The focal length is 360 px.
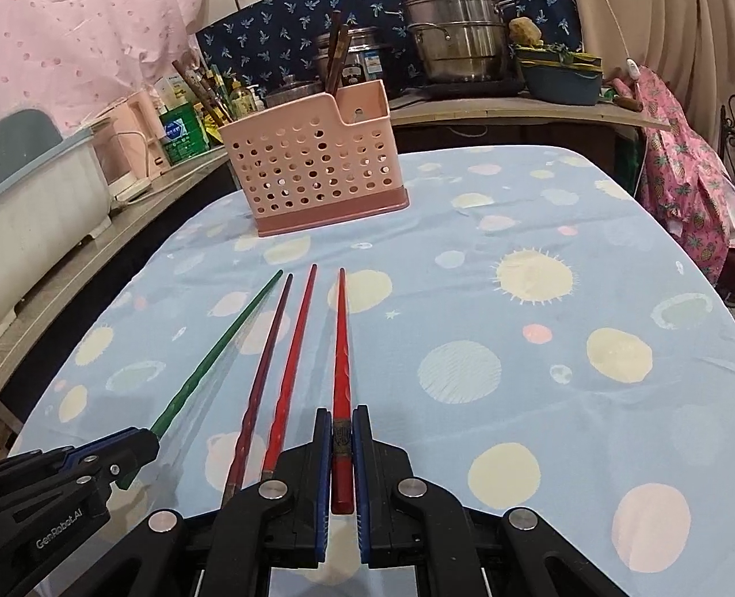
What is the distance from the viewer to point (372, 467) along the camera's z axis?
3.16 inches

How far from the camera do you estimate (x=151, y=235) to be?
0.548 meters

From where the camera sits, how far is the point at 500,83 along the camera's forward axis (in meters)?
0.791

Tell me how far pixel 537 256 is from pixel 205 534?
0.288 m

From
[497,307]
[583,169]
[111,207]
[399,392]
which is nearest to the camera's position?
[399,392]

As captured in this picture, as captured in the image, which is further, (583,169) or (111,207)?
(111,207)

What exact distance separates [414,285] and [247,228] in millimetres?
276

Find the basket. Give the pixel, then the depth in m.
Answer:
[313,176], 0.373 m

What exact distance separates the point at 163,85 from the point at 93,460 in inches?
53.99

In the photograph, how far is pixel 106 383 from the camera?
0.864ft

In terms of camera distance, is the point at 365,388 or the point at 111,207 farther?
the point at 111,207

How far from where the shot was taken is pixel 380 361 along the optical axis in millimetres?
221

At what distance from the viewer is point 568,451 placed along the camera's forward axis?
144mm

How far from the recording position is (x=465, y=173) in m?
0.441

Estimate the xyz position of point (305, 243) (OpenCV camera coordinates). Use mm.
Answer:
(-63, -57, 363)

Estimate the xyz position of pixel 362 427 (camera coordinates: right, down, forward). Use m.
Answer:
(-0.001, 0.039, 0.104)

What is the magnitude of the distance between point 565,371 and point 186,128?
3.307 ft

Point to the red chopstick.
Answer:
(342, 348)

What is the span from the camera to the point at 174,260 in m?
0.436

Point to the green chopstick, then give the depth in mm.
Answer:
(221, 348), 261 mm
